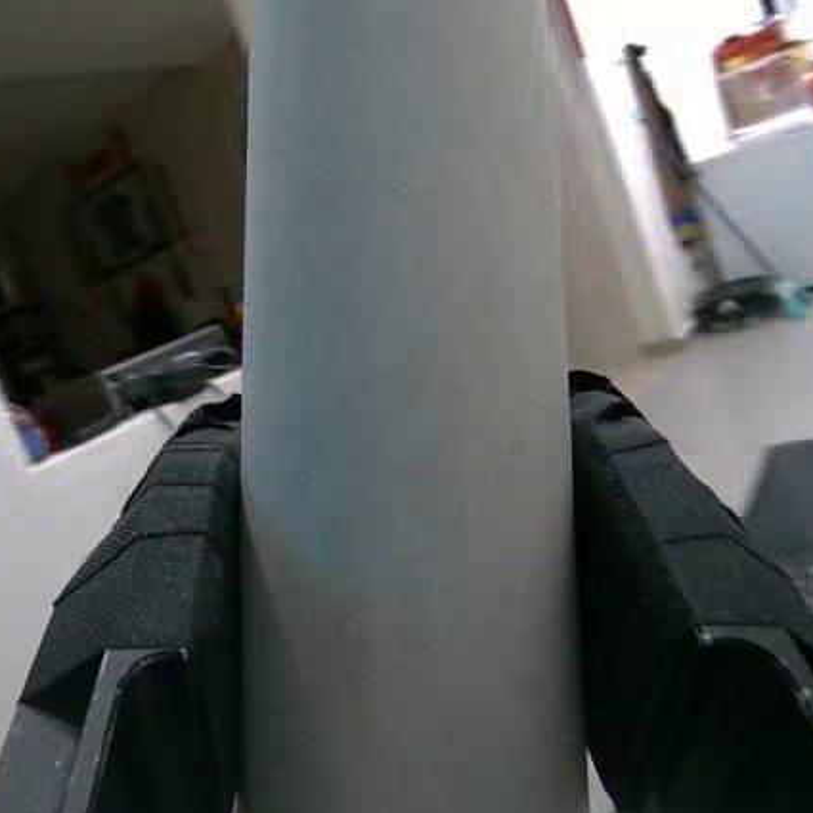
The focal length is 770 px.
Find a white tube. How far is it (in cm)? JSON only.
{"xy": [412, 683], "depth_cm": 6.8}
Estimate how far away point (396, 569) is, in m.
0.07
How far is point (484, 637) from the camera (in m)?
0.07
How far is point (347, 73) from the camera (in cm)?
7.1
